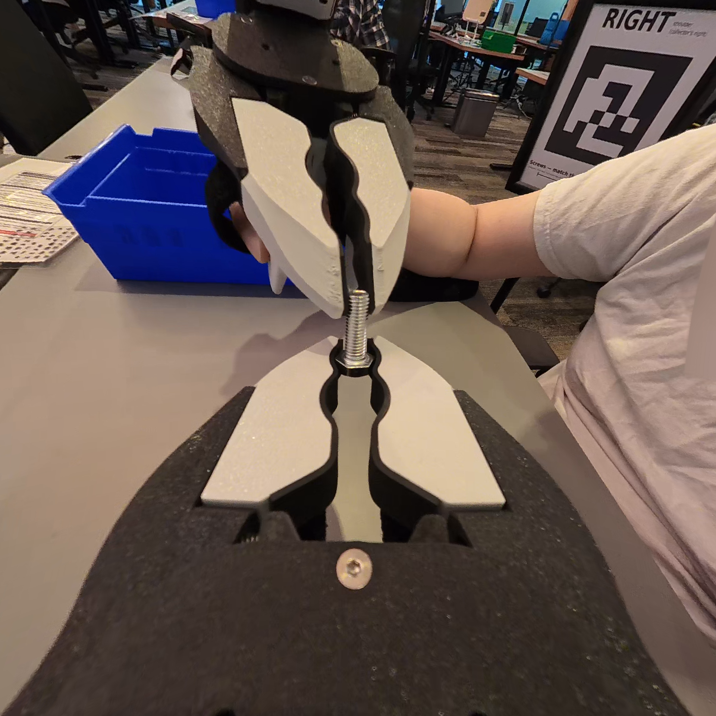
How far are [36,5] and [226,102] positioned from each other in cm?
470.8

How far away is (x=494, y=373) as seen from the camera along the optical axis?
13.65 inches

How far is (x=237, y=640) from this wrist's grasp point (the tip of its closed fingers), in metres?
0.114

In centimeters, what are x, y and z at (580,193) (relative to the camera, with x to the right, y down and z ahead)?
(22.2, -16.4, 30.0)

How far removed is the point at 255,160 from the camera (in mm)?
104

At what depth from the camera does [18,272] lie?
13.49 inches

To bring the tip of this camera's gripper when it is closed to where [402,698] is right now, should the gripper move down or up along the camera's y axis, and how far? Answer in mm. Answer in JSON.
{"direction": "down", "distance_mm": 50}

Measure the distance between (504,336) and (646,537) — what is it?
9.17 inches

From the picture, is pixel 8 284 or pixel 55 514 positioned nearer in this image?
pixel 55 514

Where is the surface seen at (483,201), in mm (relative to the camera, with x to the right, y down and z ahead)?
(1027, -1280, 2458)

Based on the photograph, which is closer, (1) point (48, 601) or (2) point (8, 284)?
(1) point (48, 601)

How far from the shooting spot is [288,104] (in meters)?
0.129

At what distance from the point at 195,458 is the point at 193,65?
0.145 m

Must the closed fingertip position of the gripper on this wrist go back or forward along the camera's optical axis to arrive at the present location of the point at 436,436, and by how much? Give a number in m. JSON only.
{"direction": "back", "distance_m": 0.065}

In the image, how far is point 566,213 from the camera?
30.6 centimetres

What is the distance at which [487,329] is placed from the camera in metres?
0.395

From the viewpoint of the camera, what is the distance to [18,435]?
235mm

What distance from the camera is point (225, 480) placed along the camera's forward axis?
6.7 cm

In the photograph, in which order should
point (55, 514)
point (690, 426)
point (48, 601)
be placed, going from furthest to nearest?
point (690, 426) → point (55, 514) → point (48, 601)

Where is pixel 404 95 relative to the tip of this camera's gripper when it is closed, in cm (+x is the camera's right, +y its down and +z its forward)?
(28.8, -162.7, 172.7)

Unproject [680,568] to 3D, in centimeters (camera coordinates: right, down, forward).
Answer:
(27.1, 17.6, 25.2)

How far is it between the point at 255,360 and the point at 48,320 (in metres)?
0.215

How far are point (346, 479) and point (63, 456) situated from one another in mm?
218

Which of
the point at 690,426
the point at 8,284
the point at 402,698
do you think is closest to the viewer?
the point at 402,698

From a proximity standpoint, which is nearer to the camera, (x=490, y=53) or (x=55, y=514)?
(x=55, y=514)

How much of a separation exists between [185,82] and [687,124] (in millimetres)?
1415

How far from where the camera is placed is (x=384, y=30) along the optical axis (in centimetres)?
165.9
